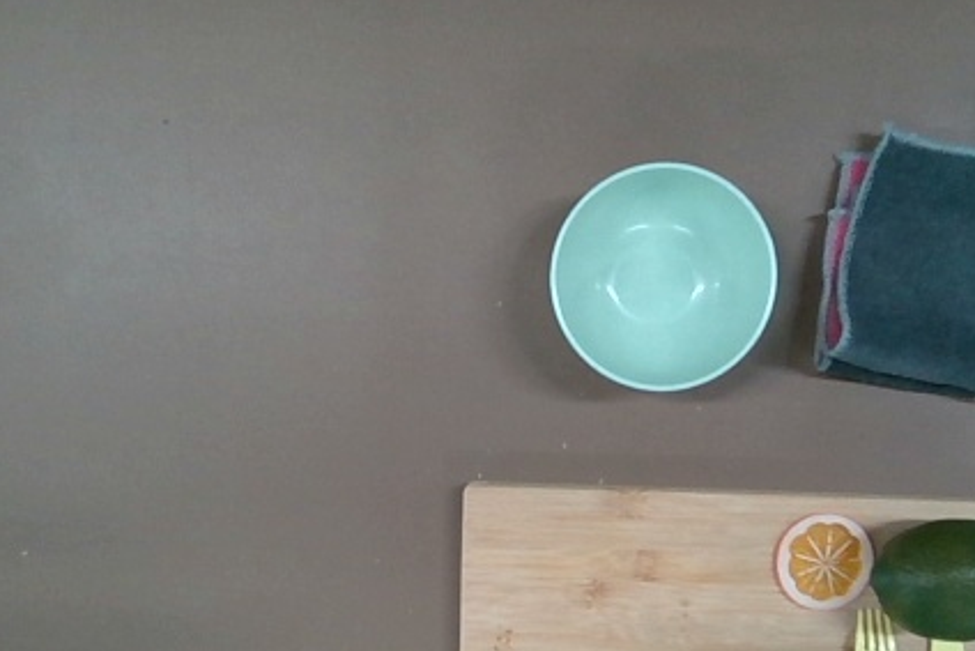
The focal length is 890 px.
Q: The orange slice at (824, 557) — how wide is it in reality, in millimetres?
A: 56 millimetres.
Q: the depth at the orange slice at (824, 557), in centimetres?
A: 52.1 centimetres.
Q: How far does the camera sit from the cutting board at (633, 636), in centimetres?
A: 53.5 centimetres.
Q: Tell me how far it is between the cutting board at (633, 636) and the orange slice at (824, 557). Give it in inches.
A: 4.8 inches.
